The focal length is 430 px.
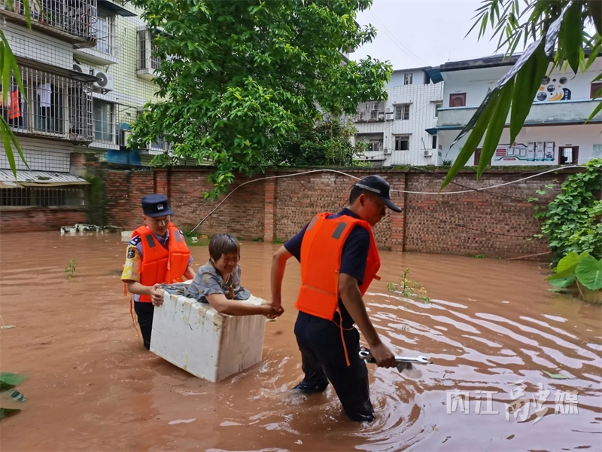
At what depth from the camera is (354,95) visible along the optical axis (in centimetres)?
1374

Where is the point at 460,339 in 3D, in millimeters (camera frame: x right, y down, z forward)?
(1768, 1252, 4801)

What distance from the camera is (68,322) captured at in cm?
502

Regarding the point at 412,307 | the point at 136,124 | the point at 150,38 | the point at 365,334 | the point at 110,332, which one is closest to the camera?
the point at 365,334

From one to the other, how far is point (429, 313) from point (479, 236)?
5.24 m

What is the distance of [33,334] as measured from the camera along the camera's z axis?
457 centimetres

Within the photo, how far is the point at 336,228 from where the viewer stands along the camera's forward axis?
2.51 meters

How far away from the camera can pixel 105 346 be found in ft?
14.1

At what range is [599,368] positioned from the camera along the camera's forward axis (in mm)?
3963

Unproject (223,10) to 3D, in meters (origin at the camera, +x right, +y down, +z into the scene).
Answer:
(-2.12, -5.92, 11.93)

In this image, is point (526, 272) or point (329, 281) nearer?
point (329, 281)

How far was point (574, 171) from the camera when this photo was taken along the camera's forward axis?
9.33 meters

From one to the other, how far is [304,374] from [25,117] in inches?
602

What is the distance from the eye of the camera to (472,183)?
33.7 feet

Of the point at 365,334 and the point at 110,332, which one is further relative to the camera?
the point at 110,332

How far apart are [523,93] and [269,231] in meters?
11.5

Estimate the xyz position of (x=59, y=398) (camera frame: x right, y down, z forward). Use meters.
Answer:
(-1.79, 1.27, 3.21)

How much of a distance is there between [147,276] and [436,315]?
3740 mm

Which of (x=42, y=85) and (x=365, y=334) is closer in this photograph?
(x=365, y=334)

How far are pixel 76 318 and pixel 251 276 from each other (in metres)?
3.33

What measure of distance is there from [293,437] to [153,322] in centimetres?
164

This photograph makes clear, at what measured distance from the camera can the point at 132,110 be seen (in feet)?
64.7

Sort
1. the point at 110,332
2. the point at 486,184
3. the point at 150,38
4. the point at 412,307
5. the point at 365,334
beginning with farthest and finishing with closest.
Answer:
the point at 150,38
the point at 486,184
the point at 412,307
the point at 110,332
the point at 365,334
